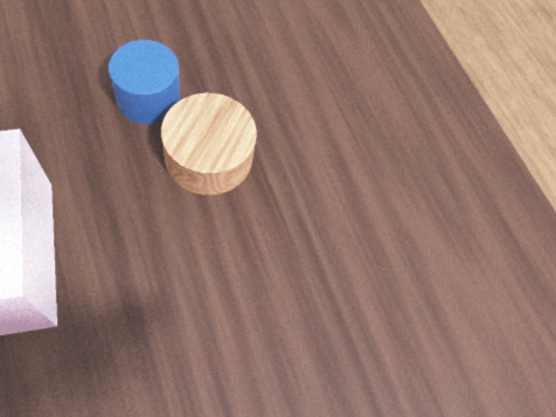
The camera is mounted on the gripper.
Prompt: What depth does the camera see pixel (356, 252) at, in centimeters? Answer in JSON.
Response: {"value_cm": 27.4}

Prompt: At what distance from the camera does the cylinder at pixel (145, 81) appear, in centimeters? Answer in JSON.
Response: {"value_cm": 26.9}

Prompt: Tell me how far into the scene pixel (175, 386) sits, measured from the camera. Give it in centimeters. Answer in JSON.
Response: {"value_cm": 23.4}

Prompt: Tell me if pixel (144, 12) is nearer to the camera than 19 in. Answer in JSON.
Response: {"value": true}

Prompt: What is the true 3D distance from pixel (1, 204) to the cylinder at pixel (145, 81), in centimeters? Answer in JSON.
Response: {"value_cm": 10.0}

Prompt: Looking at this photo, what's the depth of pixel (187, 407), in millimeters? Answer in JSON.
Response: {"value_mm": 230}

